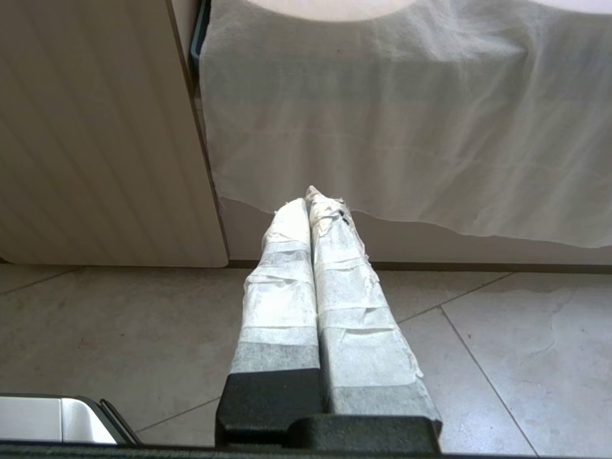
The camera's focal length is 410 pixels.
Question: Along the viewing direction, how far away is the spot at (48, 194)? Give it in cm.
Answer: approximately 53.0 cm

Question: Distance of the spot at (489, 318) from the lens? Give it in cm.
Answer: approximately 72.9 cm

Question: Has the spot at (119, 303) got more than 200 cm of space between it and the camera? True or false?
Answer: false

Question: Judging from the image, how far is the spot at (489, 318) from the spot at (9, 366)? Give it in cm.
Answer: approximately 82.7 cm

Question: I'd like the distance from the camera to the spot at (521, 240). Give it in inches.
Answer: approximately 26.1 in

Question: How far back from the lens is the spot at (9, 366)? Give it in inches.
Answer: approximately 25.4 in

